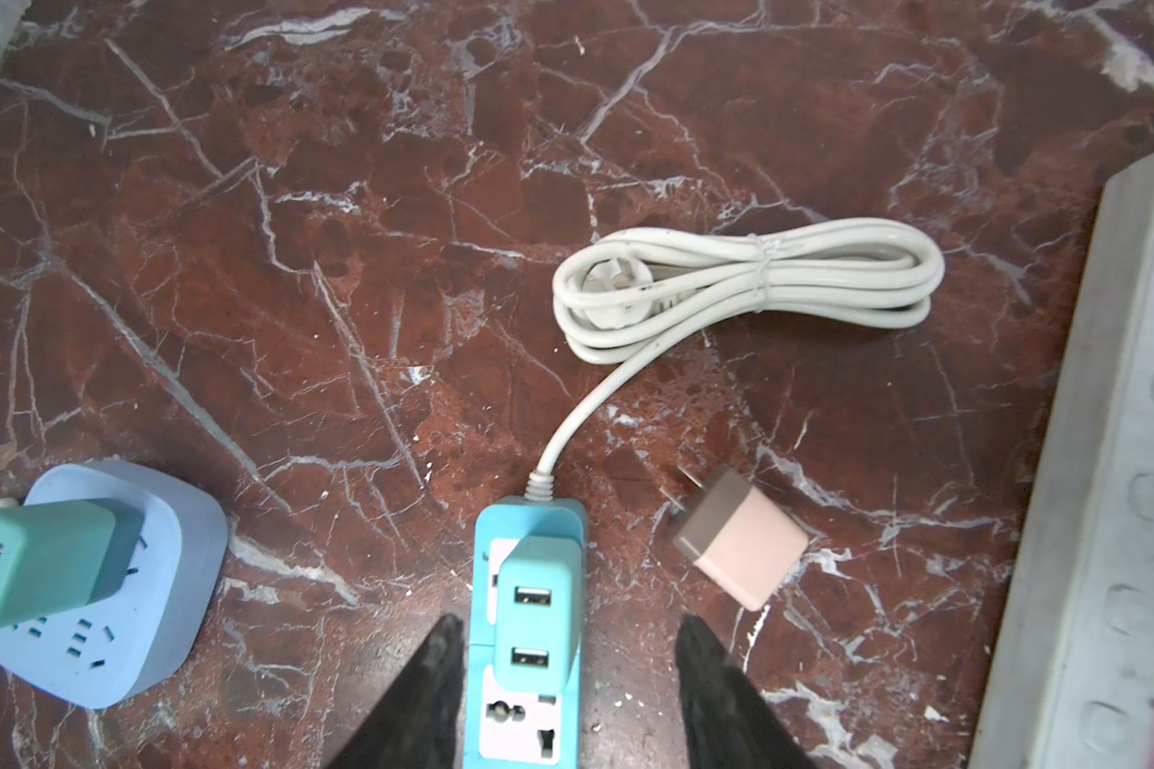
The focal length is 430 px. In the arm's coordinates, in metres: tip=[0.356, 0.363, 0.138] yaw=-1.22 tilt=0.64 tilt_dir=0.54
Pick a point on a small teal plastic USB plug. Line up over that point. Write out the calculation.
Small teal plastic USB plug: at (536, 613)
Where the gripper would land: (583, 569)
Offset right in the picture ~ -0.015 m
Offset up in the picture ~ -0.012 m
Picture right, in the arm's axes = (cos(yaw), sin(yaw)) = (cos(-1.22), sin(-1.22)) = (0.344, -0.939)
Picture up, in the arm's axes = (-sin(yaw), cos(yaw)) = (0.939, 0.344)
Move = offset right * picture right + offset up * picture up = -0.015 * (0.344, -0.939) + (-0.012) * (0.939, 0.344) = (-0.016, 0.010) m
Target = tip + move = (0.356, 0.363) + (-0.016, 0.010) = (0.340, 0.373) m
Length of the move = sqrt((-0.016)**2 + 0.010**2) = 0.019 m
Already lined up (within 0.02 m)? 0.019 < 0.02, so yes
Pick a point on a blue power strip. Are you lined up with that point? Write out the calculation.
Blue power strip: at (531, 520)
Where the gripper would land: (583, 569)
Offset right in the picture ~ -0.026 m
Offset up in the picture ~ 0.011 m
Picture right, in the arm's axes = (cos(yaw), sin(yaw)) = (cos(-1.22), sin(-1.22)) = (0.344, -0.939)
Picture up, in the arm's axes = (-sin(yaw), cos(yaw)) = (0.939, 0.344)
Move = offset right * picture right + offset up * picture up = -0.026 * (0.344, -0.939) + 0.011 * (0.939, 0.344) = (0.001, 0.028) m
Target = tip + move = (0.356, 0.363) + (0.001, 0.028) = (0.357, 0.391) m
Length of the move = sqrt(0.001**2 + 0.028**2) = 0.028 m
Lined up (within 0.02 m)? 0.028 >= 0.02, so no
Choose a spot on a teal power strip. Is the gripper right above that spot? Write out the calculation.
Teal power strip: at (521, 726)
Where the gripper would land: (583, 569)
Offset right in the picture ~ -0.030 m
Offset up in the picture ~ -0.069 m
Picture right, in the arm's axes = (cos(yaw), sin(yaw)) = (cos(-1.22), sin(-1.22)) = (0.344, -0.939)
Picture up, in the arm's axes = (-sin(yaw), cos(yaw)) = (0.939, 0.344)
Move = offset right * picture right + offset up * picture up = -0.030 * (0.344, -0.939) + (-0.069) * (0.939, 0.344) = (-0.075, 0.004) m
Target = tip + move = (0.356, 0.363) + (-0.075, 0.004) = (0.281, 0.367) m
Length of the move = sqrt((-0.075)**2 + 0.004**2) = 0.075 m
Lined up (within 0.02 m)? 0.075 >= 0.02, so no
